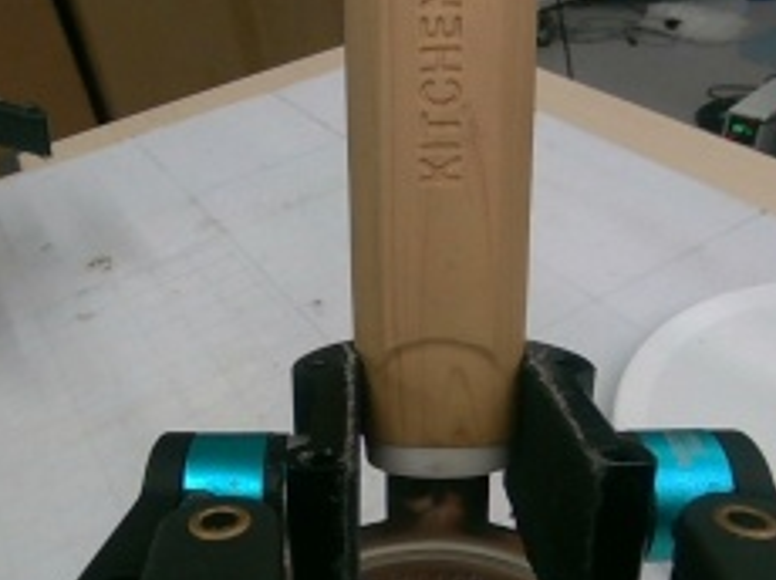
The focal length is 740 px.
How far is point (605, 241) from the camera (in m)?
0.416
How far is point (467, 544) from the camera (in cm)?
9.9
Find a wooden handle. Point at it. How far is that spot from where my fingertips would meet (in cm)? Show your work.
Where the fingertips would meet: pixel (418, 419), depth ≈ 11.2 cm
Wooden handle: pixel (436, 25), depth ≈ 9.1 cm
Ahead = object depth − fingertip depth = 9.1 − 11.2 = -2.1 cm
Right of the fingertips ≈ 0.1 cm
Down from the fingertips ≈ -5.0 cm
Total distance = √(ahead² + right² + down²) = √((-2.1)² + 0.1² + (-5.0)²) = 5.4 cm
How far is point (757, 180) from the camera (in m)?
0.468
